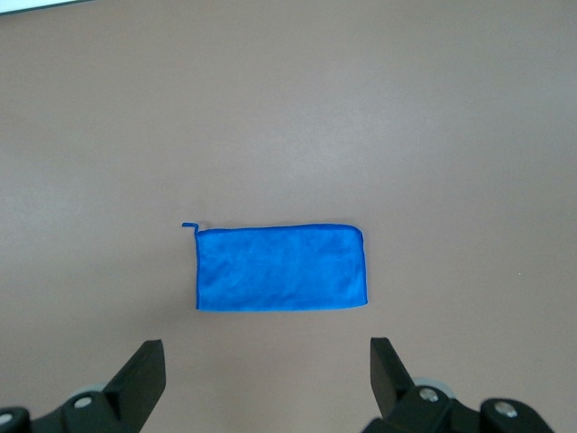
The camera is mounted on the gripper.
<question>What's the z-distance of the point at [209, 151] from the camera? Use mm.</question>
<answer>597 mm</answer>
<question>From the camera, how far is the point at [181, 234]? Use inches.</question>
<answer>24.0 in</answer>
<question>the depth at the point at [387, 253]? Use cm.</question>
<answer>61.6 cm</answer>
